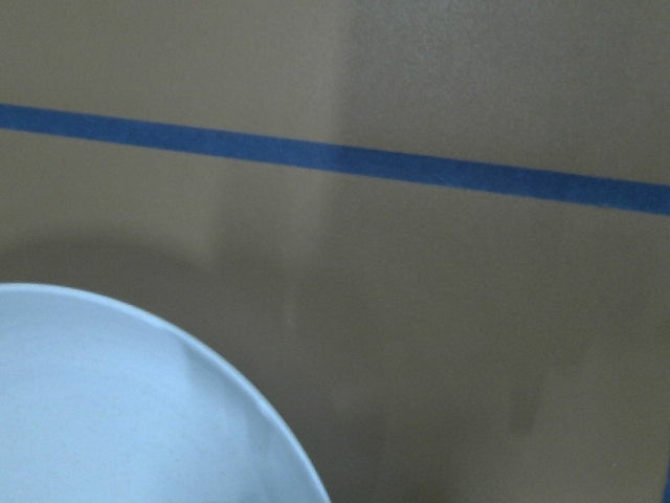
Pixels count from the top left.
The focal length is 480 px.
I want to know how far the point at (228,300) is from the camera.
A. 62.3 cm
B. 10.0 cm
C. 18.4 cm
D. 33.9 cm
Answer:
C
Let me know the depth of the point at (453,241).
A. 27.9 cm
B. 17.4 cm
C. 44.9 cm
Answer:
B
Is the point at (588,362) at less than 8 cm from the camera?
A. No
B. Yes
Answer:
A
What is the true 3D distance from the point at (473,114) to the point at (453,241)?
A. 8.0 cm
B. 2.5 cm
C. 14.3 cm
D. 4.5 cm
Answer:
D
Say how far the point at (579,286) is from the point at (503,61).
A. 12.1 cm
B. 8.3 cm
C. 5.7 cm
Answer:
B
From this vantage point, how far off is the point at (473,114)?
A. 7.8 cm
B. 17.1 cm
C. 3.6 cm
Answer:
B
